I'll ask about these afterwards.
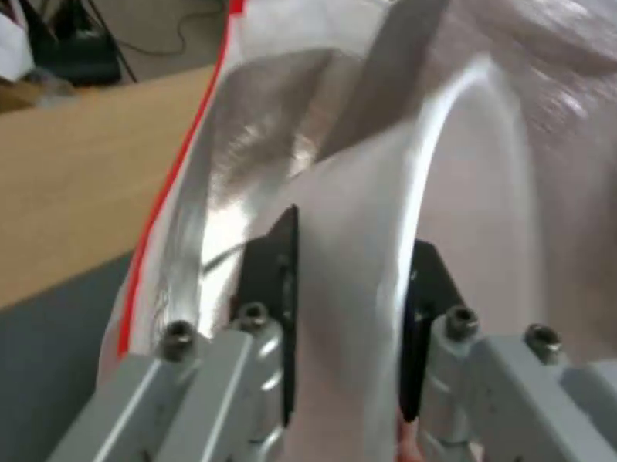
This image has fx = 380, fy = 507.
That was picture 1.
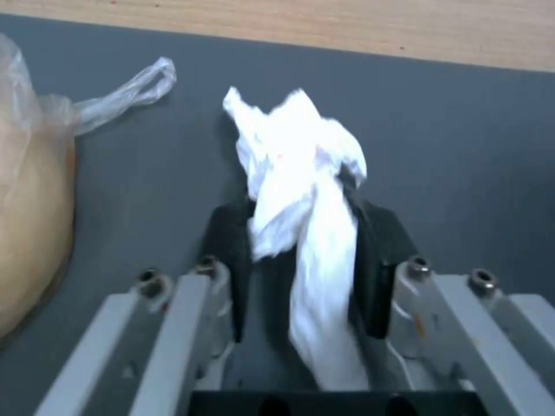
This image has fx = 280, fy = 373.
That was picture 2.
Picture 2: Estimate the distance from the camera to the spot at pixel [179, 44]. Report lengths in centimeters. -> 18.7 cm.
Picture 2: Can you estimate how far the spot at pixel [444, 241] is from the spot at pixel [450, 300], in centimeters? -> 6.7 cm.
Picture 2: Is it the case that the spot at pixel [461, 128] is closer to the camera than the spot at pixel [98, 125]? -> No.
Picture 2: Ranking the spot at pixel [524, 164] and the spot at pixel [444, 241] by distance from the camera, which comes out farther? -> The spot at pixel [524, 164].
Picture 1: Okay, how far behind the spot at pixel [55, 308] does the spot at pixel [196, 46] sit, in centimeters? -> 169.3 cm.
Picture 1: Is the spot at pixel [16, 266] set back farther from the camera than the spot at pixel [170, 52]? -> No.
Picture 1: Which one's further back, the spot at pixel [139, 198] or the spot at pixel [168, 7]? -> The spot at pixel [168, 7].
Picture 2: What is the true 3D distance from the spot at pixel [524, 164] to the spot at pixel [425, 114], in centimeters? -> 5.9 cm.
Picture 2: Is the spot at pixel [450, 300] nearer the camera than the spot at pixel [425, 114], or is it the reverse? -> The spot at pixel [450, 300].
